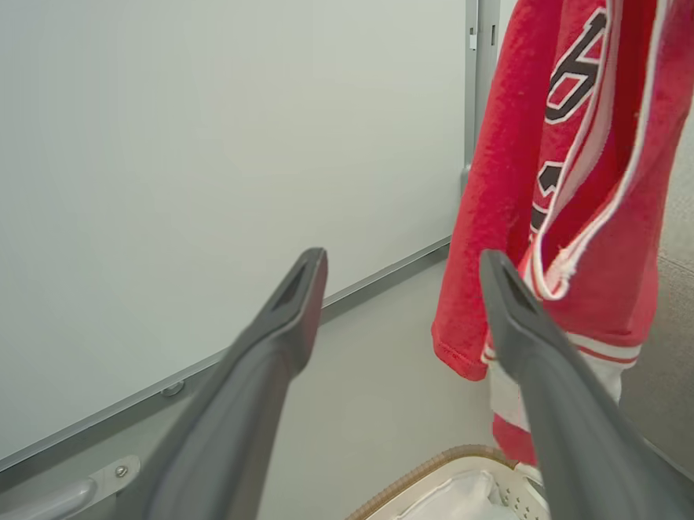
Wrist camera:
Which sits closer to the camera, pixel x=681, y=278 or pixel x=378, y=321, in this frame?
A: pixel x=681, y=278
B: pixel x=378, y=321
A
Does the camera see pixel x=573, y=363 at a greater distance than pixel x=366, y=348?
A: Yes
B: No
B
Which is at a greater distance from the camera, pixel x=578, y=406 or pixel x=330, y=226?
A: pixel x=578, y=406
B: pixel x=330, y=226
B
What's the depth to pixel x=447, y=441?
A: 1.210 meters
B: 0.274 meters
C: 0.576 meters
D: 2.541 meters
C
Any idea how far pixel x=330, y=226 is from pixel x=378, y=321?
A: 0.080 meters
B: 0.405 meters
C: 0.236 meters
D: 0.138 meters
C
